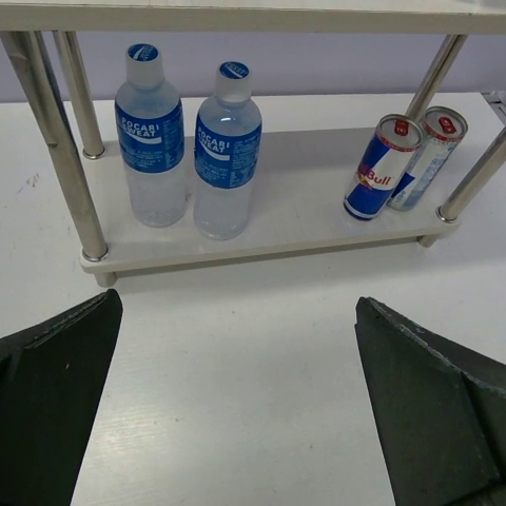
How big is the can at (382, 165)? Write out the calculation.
Physical size ≈ 13.3 cm
Endpoints: (357, 217), (407, 117)
Size in the image = √((407 − 357)² + (217 − 117)²) = 112 px
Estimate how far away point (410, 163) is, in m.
0.47
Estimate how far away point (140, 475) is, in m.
0.41
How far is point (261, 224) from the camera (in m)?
0.52
